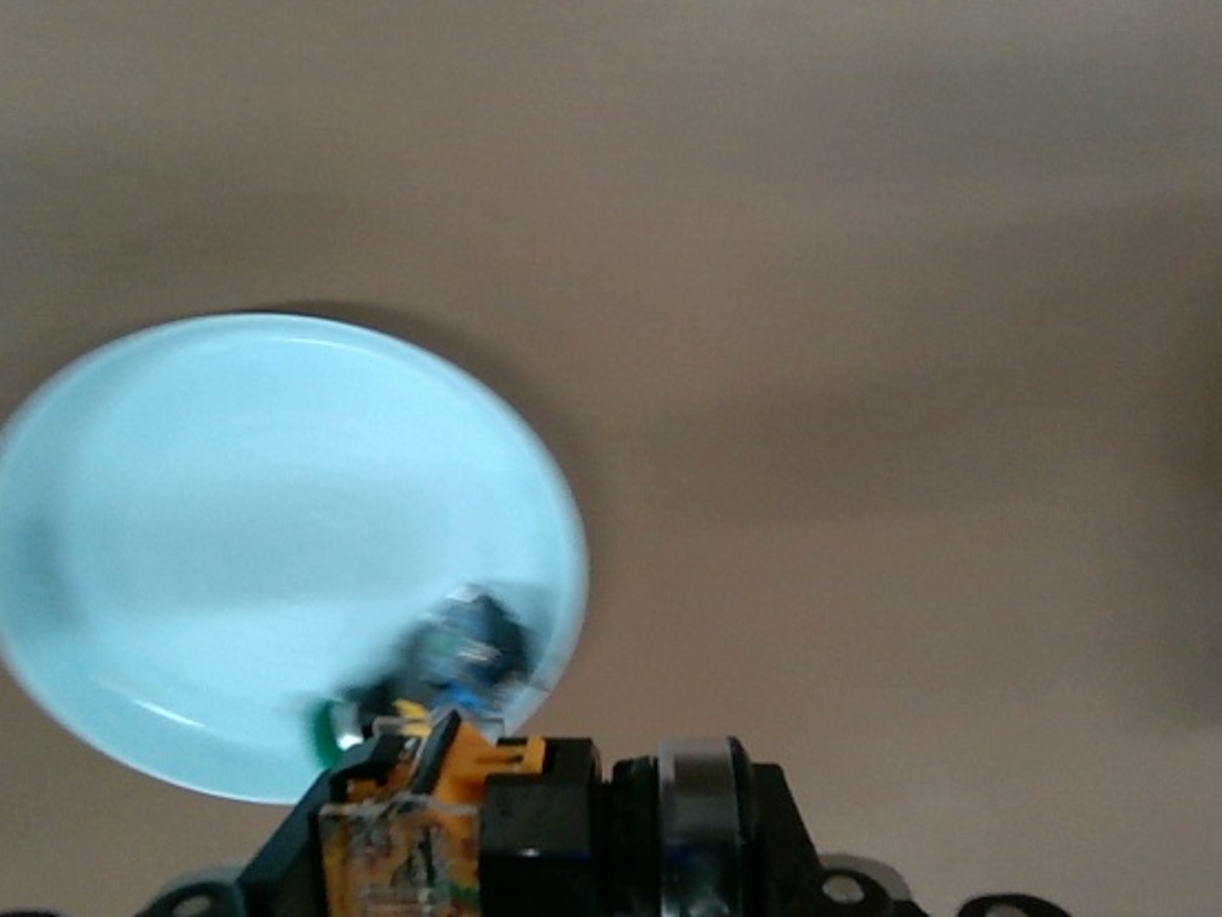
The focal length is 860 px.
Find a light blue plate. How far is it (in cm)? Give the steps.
Location: (229, 506)
Edges: (5, 660), (526, 425)
Size in the image = sqrt((526 - 5)^2 + (660 - 425)^2) = 572 px
Real size: about 18.6 cm
Depth = focal length * real size / size in the image = 860 * 18.6 / 572 = 28.0 cm
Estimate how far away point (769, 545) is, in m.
0.324
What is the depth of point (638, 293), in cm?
27.4
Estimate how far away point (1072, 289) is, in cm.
29.8
